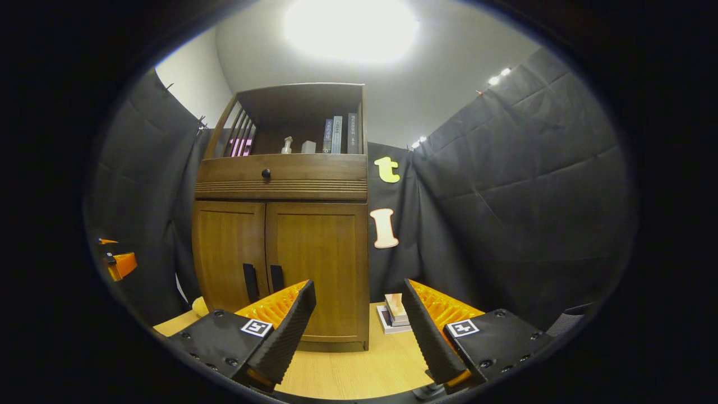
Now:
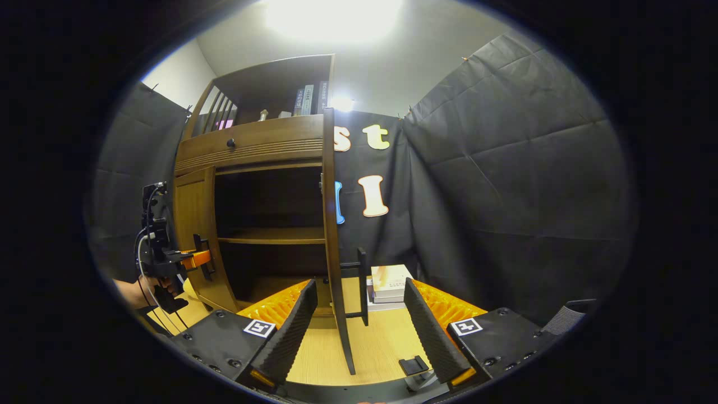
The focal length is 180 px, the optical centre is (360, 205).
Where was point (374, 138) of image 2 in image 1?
[386, 171]
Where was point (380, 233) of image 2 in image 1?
[389, 264]
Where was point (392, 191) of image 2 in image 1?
[401, 223]
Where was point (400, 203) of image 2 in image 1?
[408, 236]
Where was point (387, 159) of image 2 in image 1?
[398, 192]
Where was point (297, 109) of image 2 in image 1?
[327, 142]
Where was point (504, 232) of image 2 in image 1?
[508, 261]
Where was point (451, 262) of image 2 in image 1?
[457, 289]
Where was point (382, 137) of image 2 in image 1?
[393, 170]
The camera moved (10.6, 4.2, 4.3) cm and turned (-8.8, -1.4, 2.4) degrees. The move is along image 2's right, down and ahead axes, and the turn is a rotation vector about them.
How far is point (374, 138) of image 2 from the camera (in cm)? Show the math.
Match in image 1: (386, 171)
Lens distortion: too large to triangulate
Depth by eye ~ 130.1 cm
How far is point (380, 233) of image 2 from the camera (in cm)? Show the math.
Match in image 1: (389, 264)
Lens distortion: too large to triangulate
Depth by eye ~ 118.8 cm
